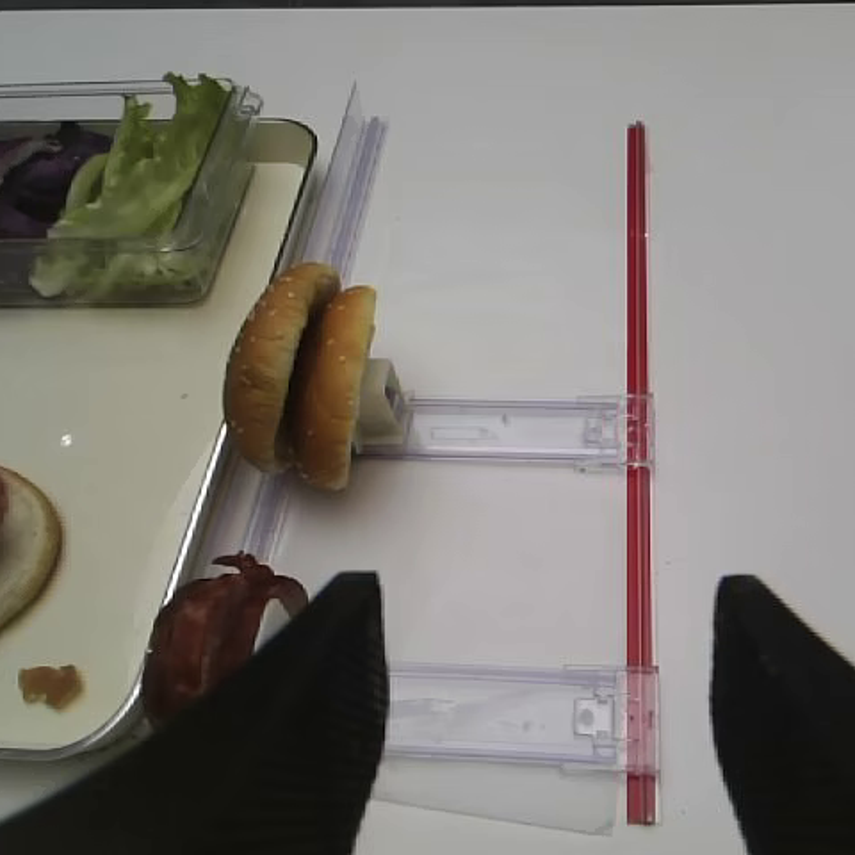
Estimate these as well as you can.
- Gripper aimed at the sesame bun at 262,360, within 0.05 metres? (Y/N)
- N.
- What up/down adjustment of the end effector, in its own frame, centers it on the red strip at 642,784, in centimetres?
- 17.0 centimetres down.
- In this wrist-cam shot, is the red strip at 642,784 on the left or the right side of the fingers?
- Right.
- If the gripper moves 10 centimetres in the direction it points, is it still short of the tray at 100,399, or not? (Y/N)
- Y.
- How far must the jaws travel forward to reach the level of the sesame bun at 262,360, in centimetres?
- 21.3 centimetres.
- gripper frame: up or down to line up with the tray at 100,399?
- Down.
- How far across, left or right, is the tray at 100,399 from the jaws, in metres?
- 0.217 metres to the left.
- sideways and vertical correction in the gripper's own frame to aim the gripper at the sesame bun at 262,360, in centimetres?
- 10.7 centimetres to the left and 3.3 centimetres down.
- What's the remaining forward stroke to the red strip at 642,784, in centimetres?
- 14.3 centimetres.
